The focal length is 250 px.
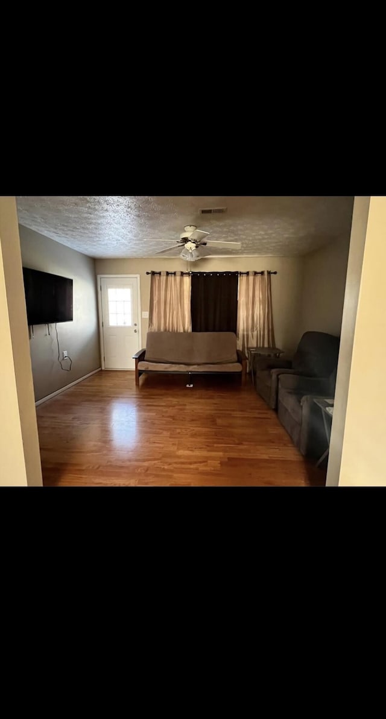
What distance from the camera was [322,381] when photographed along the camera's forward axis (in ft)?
8.73

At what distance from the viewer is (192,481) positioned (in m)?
1.74

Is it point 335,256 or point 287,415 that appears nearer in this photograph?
point 287,415

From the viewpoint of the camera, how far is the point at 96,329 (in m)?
4.82

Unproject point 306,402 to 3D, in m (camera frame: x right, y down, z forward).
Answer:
(0.94, 0.35, 2.04)

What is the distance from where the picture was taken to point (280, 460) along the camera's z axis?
2.00 metres

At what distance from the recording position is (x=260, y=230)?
3033 millimetres

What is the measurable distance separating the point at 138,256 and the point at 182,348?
6.08 feet

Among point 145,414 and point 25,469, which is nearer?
point 25,469

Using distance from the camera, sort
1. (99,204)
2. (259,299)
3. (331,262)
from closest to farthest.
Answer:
(99,204) < (331,262) < (259,299)

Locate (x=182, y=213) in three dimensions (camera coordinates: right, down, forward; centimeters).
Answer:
(-11, -148, 248)

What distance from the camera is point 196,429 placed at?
252 centimetres

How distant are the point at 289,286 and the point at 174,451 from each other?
3766 millimetres

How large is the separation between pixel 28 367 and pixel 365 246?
4.46 feet

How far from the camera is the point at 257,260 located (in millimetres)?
4457

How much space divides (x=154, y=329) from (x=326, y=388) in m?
3.26

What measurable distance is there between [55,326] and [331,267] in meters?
4.02

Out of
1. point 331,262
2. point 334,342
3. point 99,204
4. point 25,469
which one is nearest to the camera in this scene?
point 25,469

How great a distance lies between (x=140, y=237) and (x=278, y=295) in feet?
8.80

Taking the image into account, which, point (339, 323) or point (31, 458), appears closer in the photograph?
point (31, 458)

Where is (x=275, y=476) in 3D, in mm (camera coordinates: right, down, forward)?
(606, 863, 1806)

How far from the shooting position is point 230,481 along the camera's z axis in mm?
1741

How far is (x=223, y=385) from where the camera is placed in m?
4.06
